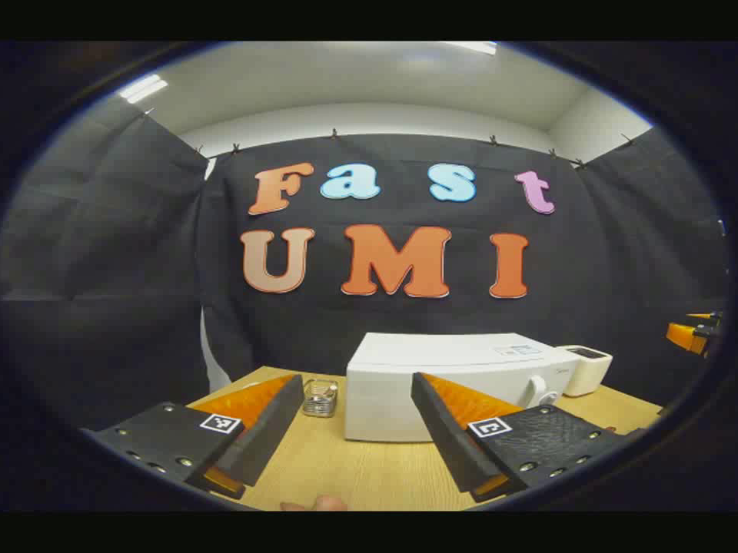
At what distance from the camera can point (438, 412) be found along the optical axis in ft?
0.340

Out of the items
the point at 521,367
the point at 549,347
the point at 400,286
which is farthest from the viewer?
the point at 400,286

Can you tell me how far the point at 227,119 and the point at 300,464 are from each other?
193.8 cm

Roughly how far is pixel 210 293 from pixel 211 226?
0.362 metres

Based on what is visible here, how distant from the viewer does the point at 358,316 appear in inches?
32.89

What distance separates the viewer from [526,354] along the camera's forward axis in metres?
0.370

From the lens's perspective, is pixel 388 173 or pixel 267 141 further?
pixel 267 141

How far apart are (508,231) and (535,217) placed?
0.183 m

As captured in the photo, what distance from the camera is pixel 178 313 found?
783mm

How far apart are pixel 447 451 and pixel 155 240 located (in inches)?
42.66

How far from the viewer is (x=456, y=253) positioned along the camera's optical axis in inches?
32.80

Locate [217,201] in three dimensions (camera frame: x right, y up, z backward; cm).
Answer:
(-72.2, 41.7, -96.9)

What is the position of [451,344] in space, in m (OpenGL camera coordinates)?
(0.186, -0.170, -0.507)

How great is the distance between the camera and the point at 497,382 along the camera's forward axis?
326 millimetres

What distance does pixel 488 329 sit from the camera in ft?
2.575

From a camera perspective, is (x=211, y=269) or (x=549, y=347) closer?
(x=549, y=347)

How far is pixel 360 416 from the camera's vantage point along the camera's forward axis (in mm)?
372

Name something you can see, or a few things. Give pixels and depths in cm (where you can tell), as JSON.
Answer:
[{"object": "white microwave oven", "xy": [386, 398], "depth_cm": 36.1}, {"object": "clear glass container", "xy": [320, 396]}]
